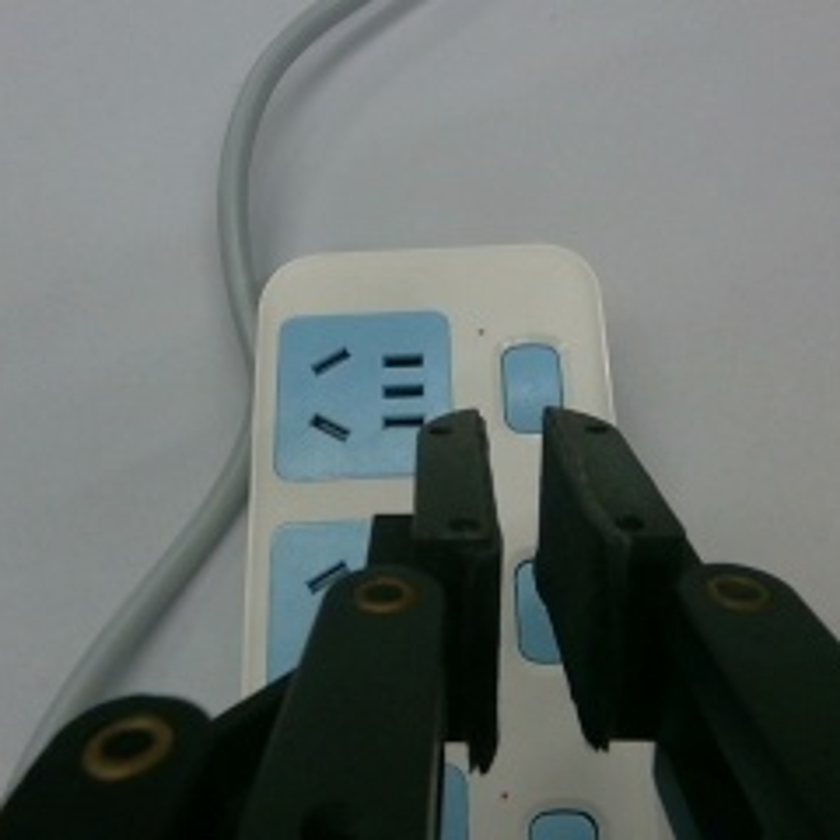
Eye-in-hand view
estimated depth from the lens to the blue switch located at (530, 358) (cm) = 15.1
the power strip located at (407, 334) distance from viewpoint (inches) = 6.0
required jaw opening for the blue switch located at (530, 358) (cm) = 1.1
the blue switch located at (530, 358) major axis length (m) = 0.018
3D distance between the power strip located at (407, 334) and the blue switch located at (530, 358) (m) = 0.025
